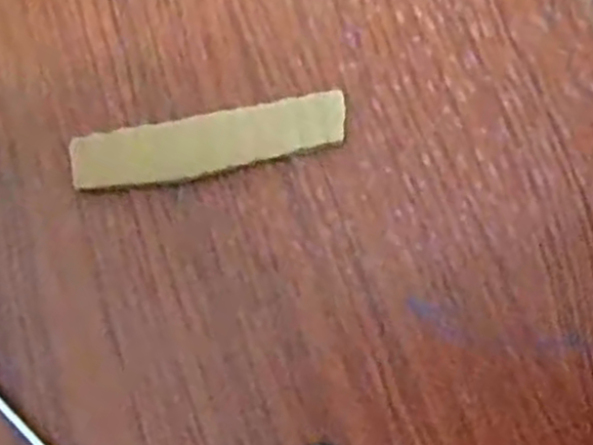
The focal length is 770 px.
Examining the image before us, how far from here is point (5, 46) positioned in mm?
263

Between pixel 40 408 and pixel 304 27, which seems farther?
pixel 304 27

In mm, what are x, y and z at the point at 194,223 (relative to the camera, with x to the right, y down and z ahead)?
(-32, 0, 243)

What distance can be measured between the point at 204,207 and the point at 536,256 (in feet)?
0.344

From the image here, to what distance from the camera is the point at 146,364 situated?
23.3 centimetres

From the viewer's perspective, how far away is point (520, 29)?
25.9cm

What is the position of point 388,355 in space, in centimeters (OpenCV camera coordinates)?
(2.8, 4.0, 23.1)

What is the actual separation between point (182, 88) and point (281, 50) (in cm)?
3.5

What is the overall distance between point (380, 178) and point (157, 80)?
8.2 centimetres

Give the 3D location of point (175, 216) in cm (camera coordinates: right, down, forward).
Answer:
(-3.8, -0.2, 24.3)

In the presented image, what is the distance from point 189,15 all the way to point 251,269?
0.299ft

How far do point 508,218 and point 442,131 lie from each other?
3.5 centimetres

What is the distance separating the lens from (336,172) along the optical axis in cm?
24.6

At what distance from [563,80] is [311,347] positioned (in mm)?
121

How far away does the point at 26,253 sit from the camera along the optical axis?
24.2 cm

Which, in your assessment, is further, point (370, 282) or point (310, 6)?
point (310, 6)

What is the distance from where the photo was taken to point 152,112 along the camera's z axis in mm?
256

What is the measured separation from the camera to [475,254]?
240 mm

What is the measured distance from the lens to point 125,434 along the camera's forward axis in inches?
8.86

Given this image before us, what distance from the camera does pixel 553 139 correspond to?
24.8 cm
